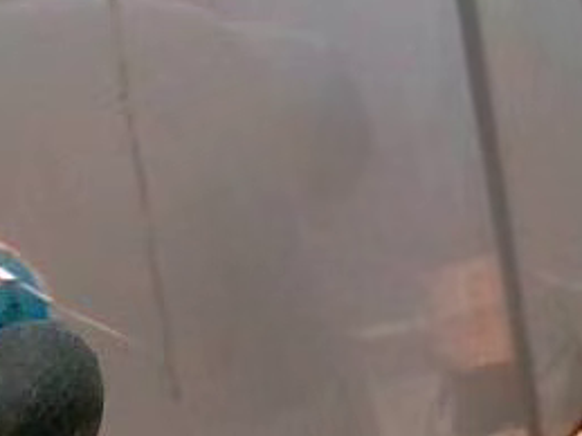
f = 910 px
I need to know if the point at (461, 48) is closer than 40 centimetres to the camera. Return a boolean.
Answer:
false
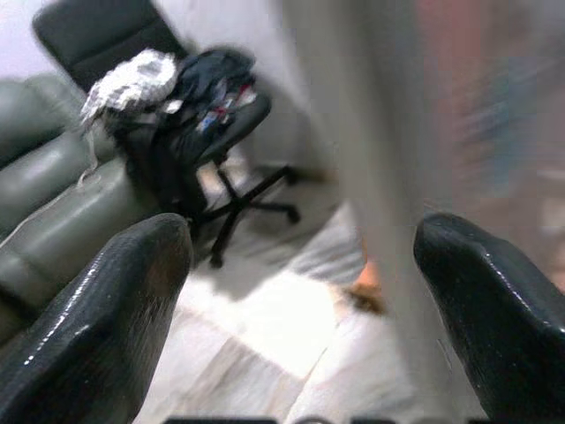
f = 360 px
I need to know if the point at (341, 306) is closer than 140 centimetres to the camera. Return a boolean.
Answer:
true
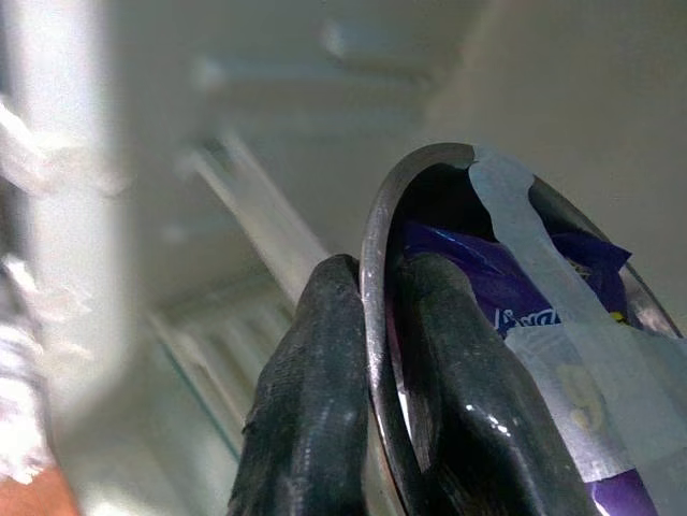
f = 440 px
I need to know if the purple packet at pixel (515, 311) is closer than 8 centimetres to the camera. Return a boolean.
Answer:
false
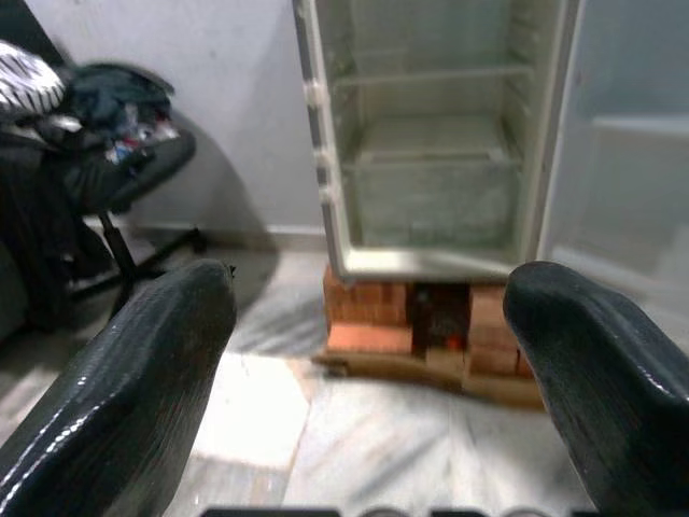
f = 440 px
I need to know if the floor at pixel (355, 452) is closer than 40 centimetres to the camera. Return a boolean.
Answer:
false
